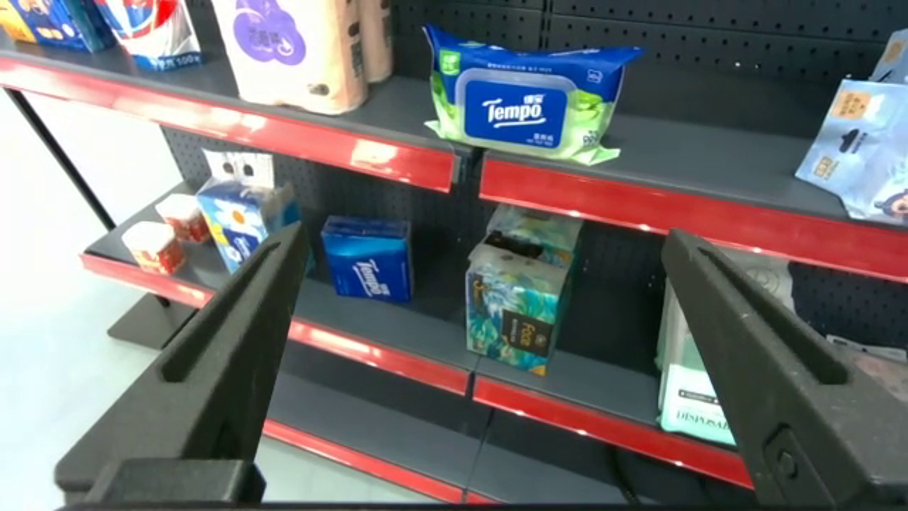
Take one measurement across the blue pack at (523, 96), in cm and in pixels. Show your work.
Actual size ≈ 17.4 cm
Endpoints: (431, 86), (613, 106)
Apparent size = √((613 - 431)² + (106 - 86)²) = 183 px
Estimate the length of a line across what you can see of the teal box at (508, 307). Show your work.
Actual size ≈ 13.5 cm
Endpoints: (467, 295), (560, 323)
Apparent size = √((560 - 467)² + (323 - 295)²) = 97 px
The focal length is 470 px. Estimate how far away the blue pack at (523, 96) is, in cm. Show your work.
Distance = focal length · actual size / apparent size = 470 · 17.4 / 183 = 44.7 cm
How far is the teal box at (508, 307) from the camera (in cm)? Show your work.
Distance = focal length · actual size / apparent size = 470 · 13.5 / 97 = 65.4 cm
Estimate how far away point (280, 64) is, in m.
0.505
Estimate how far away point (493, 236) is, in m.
0.677
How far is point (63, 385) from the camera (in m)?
1.690
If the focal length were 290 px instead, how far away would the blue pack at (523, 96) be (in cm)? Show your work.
Distance = focal length · actual size / apparent size = 290 · 17.4 / 183 = 27.6 cm
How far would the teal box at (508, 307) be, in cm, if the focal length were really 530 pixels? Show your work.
Distance = focal length · actual size / apparent size = 530 · 13.5 / 97 = 73.8 cm
